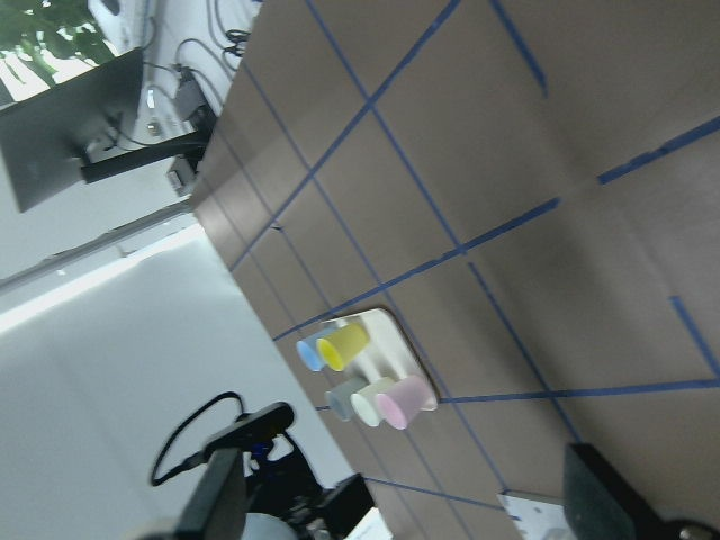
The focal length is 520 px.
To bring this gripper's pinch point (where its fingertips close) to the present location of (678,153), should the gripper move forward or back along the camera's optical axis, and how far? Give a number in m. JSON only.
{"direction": "forward", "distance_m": 0.298}

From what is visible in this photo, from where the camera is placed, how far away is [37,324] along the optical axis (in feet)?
7.182

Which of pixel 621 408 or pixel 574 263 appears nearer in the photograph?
pixel 574 263

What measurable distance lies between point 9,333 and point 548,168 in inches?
91.75

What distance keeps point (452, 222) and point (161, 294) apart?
79.69 inches

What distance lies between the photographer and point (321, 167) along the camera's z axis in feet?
2.968

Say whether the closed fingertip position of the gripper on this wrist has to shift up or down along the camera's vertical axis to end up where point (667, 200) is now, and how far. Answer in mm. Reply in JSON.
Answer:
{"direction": "up", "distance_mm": 121}

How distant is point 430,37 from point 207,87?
76.3 cm

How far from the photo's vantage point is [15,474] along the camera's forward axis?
200.0 cm

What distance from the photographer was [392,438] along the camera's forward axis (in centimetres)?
123.1

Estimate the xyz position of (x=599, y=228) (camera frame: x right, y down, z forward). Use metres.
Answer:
(0.247, -0.040, 0.552)

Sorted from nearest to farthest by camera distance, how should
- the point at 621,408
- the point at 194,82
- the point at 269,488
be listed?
1. the point at 269,488
2. the point at 621,408
3. the point at 194,82

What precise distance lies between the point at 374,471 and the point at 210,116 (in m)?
1.035

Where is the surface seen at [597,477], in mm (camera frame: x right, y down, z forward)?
(56, 51, 125)

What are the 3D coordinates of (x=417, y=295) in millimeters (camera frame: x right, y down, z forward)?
(85, 48, 864)

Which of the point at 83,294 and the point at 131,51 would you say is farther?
the point at 83,294

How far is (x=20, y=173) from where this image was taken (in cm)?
112.8

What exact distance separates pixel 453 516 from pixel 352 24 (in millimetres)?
1031

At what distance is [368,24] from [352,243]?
1.280ft

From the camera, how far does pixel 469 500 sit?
1.073 meters

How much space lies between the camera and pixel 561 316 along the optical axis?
648mm

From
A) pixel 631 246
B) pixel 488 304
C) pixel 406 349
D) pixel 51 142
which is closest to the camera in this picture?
pixel 631 246

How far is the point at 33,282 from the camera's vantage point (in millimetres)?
1317

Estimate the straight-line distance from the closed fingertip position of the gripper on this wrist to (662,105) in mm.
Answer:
429

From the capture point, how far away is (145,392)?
7.414 ft

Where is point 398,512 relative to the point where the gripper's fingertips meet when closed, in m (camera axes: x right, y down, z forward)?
(0.078, 0.621, 1.278)
